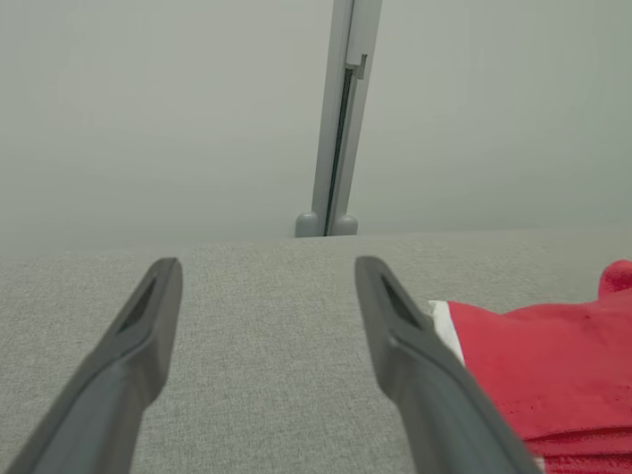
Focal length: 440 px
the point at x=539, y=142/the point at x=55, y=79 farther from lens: The point at x=539, y=142
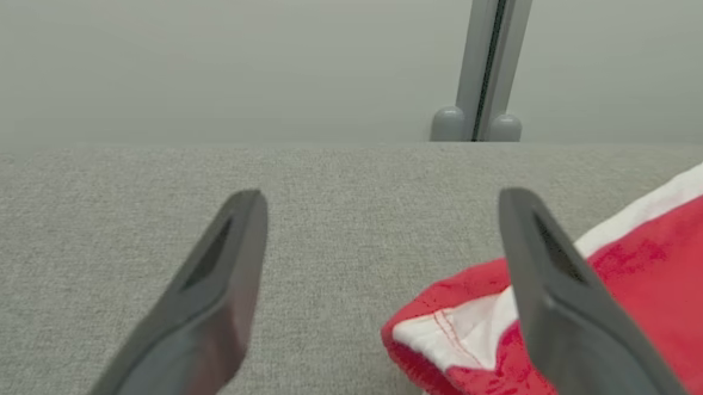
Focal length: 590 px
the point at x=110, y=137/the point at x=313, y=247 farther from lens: The point at x=110, y=137
